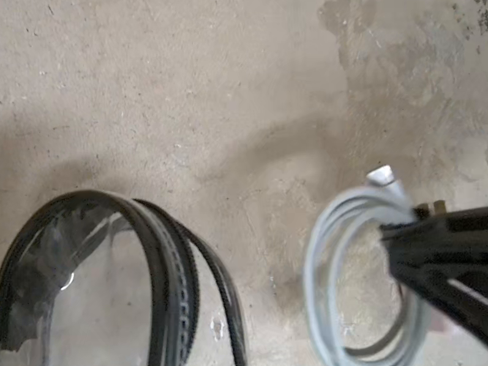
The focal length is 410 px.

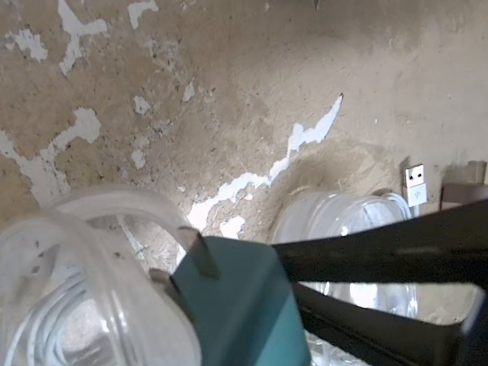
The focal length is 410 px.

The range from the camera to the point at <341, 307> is 131 millimetres.
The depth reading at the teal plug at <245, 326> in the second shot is 94 millimetres.
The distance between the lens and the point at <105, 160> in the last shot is 168 millimetres.
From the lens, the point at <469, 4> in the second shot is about 369 millimetres away.
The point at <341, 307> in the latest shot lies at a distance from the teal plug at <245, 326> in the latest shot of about 46 millimetres.
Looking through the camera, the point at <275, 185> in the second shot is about 238 millimetres away.
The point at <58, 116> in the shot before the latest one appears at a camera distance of 163 millimetres.
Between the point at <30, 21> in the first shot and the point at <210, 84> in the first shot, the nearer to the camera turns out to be the point at <30, 21> in the first shot.
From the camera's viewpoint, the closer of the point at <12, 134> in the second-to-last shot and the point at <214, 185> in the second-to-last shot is the point at <12, 134> in the second-to-last shot.
